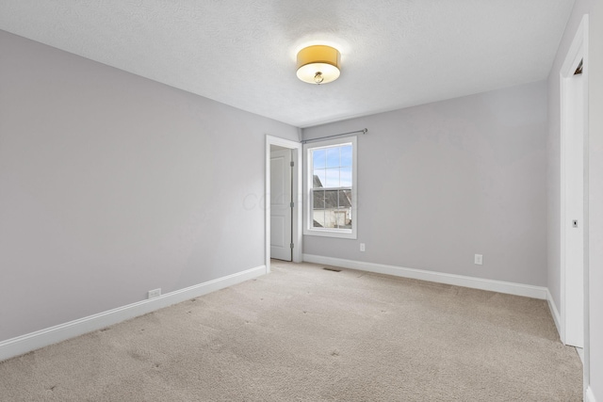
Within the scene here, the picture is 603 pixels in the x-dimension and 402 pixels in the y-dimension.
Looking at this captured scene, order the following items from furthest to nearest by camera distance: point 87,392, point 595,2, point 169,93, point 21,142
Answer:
1. point 169,93
2. point 21,142
3. point 87,392
4. point 595,2

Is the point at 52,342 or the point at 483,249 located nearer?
the point at 52,342

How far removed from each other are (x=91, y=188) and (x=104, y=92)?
92 centimetres

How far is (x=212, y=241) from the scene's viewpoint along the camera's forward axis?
378 centimetres

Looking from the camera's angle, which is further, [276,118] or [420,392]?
[276,118]

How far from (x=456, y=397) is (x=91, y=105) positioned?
11.9 ft

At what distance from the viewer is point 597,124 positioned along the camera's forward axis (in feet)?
4.81

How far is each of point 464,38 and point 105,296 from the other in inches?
154

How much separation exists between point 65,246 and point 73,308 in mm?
552

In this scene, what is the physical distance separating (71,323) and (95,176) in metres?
1.30

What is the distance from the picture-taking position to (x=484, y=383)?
6.08 ft

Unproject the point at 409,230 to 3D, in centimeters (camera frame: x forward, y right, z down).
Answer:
(424, 156, 42)

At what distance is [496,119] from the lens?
11.6 feet

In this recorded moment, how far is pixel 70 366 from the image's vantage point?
209cm

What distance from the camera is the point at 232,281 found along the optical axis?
4.01m

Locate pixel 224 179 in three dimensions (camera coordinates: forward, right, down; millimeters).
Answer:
(3953, -1038, -293)

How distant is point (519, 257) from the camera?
3434 mm

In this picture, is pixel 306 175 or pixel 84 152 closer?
pixel 84 152

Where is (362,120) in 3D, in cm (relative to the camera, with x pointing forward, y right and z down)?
(469, 98, -130)

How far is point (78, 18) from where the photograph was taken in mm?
2119

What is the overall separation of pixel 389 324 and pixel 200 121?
123 inches

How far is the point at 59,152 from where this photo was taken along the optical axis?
2.49m

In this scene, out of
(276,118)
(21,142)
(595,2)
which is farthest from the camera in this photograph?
(276,118)
